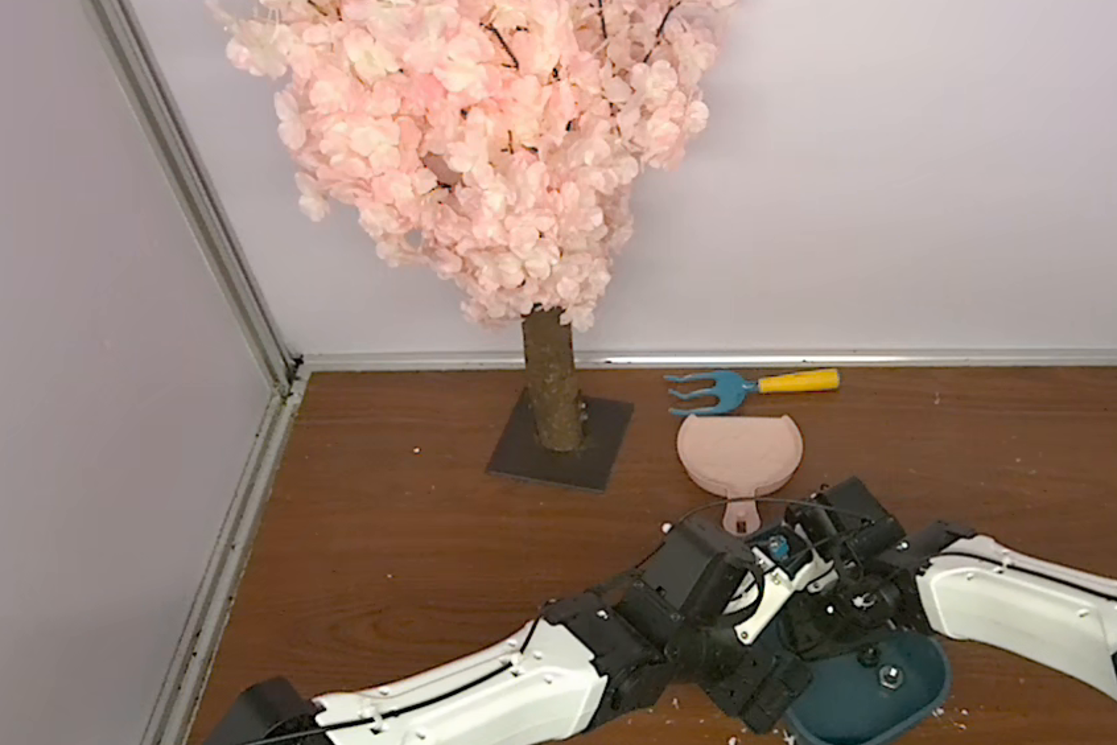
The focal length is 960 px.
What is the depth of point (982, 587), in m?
0.636
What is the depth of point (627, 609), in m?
0.672
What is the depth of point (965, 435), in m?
1.158
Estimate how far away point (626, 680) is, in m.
0.622
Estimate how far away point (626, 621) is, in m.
0.657
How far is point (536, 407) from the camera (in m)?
1.093
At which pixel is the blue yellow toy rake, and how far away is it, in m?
(721, 394), 1.193 m
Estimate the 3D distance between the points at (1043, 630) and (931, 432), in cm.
60.2
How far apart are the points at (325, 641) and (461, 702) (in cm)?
53.0
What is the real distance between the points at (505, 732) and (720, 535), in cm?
22.7
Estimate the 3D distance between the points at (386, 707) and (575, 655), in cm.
13.1
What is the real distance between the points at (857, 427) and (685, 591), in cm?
55.0
